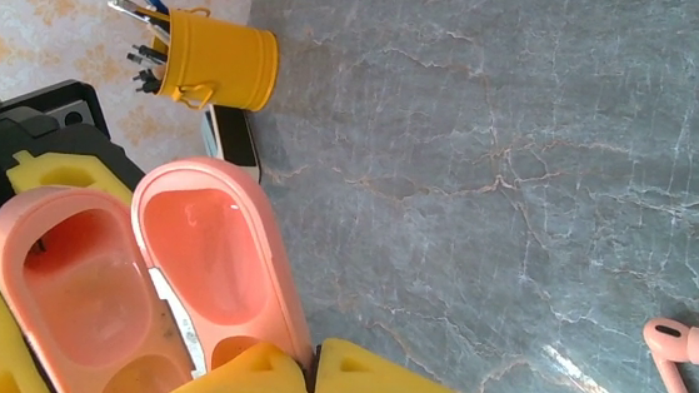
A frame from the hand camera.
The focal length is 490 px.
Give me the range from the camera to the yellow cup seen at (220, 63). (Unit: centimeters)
roughly 49.8 centimeters
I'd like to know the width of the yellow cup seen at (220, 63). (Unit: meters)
roughly 0.115 meters
